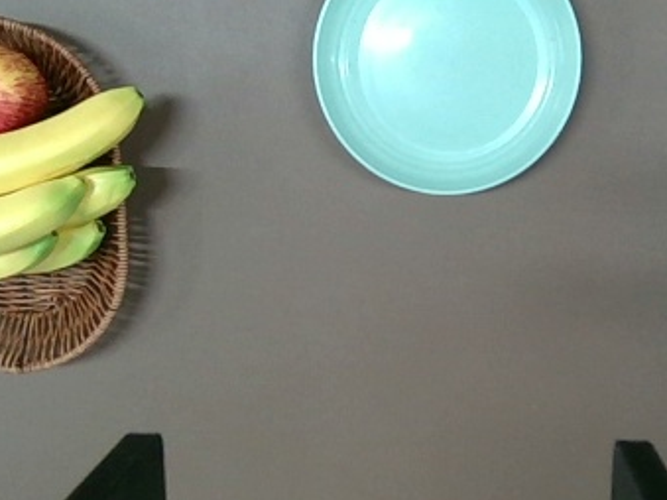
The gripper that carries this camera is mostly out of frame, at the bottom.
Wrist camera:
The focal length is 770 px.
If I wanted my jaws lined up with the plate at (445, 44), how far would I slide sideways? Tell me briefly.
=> Just about 0.016 metres to the right.
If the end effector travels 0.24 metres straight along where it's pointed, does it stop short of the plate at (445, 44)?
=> yes
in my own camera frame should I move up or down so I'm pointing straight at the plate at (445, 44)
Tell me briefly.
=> Up in the wrist-cam view.
